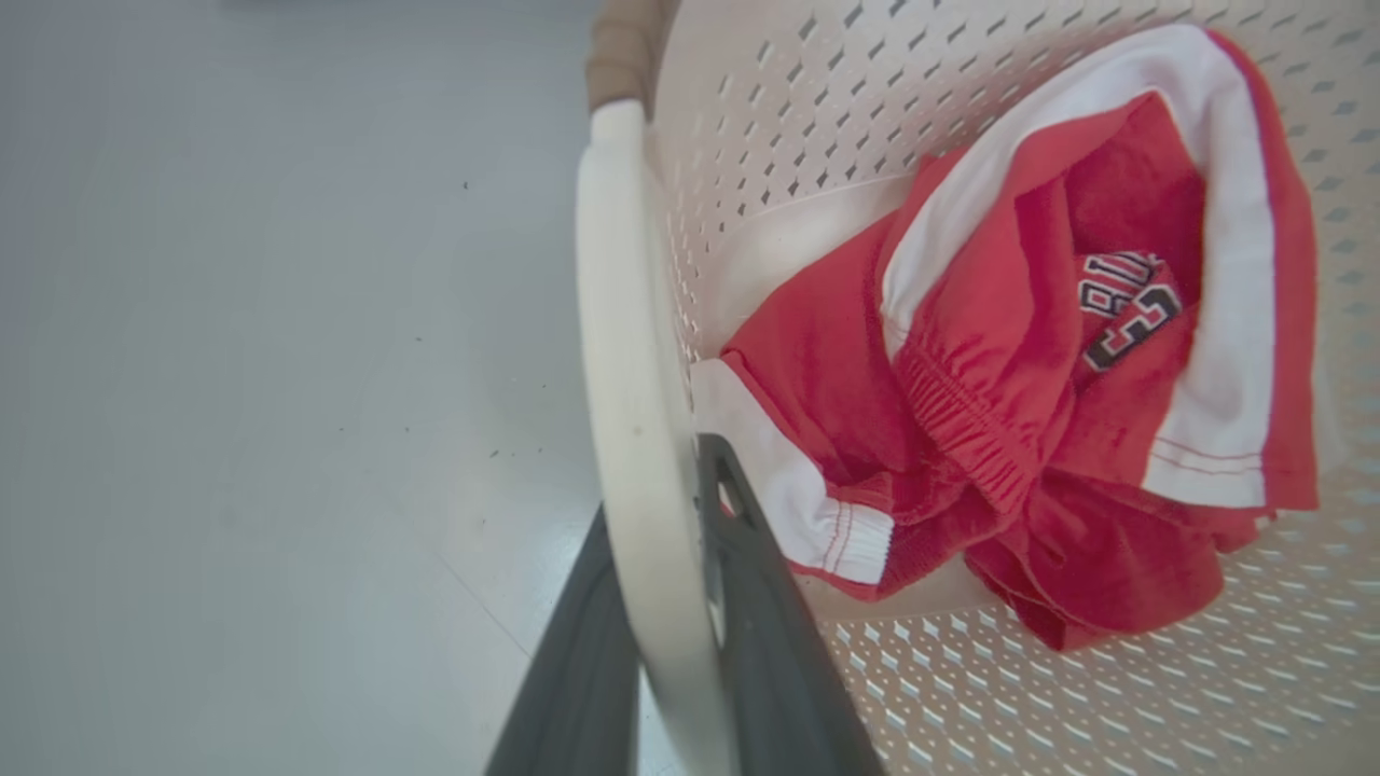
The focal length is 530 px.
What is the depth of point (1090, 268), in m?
0.172
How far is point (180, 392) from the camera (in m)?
0.218
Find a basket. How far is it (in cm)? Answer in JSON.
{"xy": [806, 93], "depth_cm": 14.9}
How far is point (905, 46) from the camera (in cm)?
14.5
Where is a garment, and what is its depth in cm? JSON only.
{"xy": [1013, 386], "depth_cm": 15.1}
